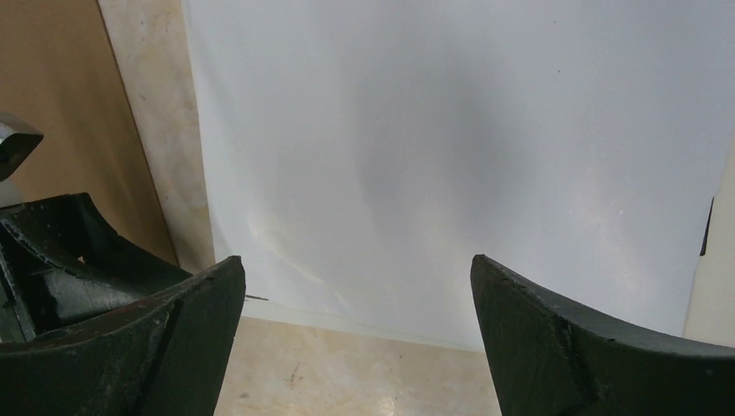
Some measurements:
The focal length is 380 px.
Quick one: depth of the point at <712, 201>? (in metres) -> 0.196 metres
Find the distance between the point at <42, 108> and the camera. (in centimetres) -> 34.6 centimetres
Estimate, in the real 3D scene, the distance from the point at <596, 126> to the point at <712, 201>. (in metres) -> 0.070 metres
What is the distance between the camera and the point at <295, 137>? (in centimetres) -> 26.8 centimetres
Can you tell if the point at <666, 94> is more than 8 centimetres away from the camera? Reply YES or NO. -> YES
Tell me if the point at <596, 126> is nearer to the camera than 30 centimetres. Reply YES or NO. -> YES
